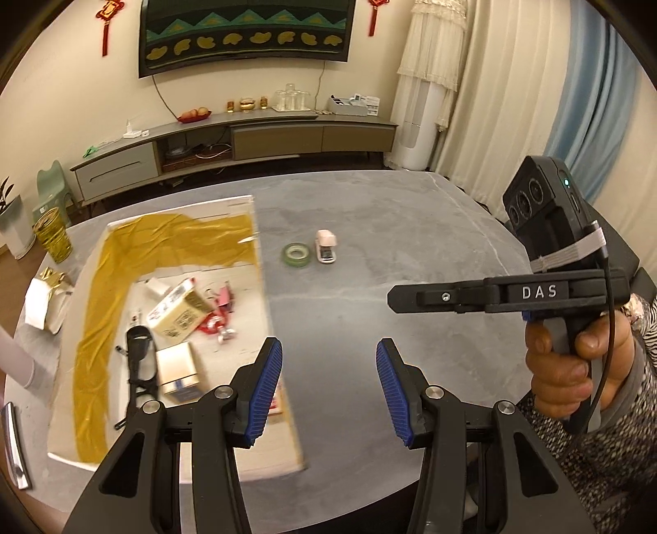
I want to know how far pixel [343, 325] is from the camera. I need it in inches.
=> about 13 in
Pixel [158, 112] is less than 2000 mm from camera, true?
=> yes
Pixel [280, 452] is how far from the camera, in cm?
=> about 21 cm
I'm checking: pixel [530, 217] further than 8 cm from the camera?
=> yes
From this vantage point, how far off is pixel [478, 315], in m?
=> about 0.36 m
